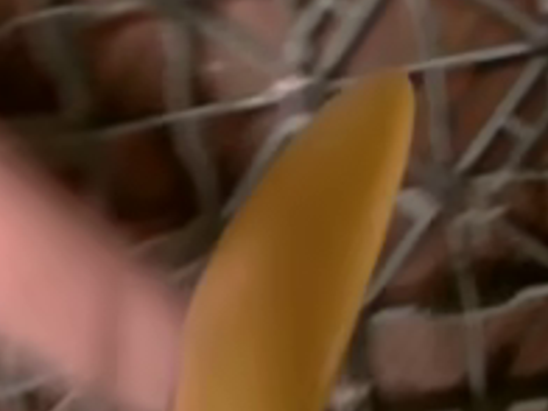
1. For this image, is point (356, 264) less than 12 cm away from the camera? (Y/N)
Y
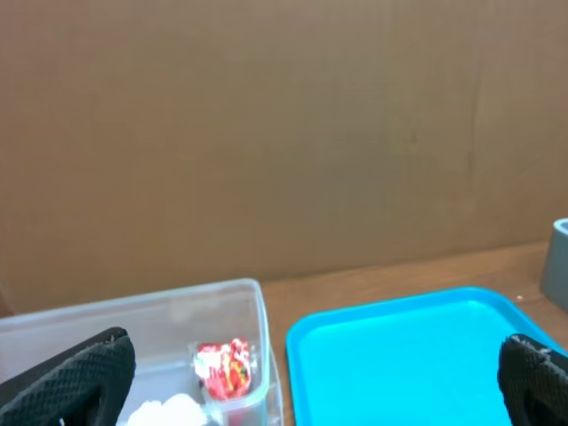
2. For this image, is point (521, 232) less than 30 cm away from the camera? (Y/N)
N
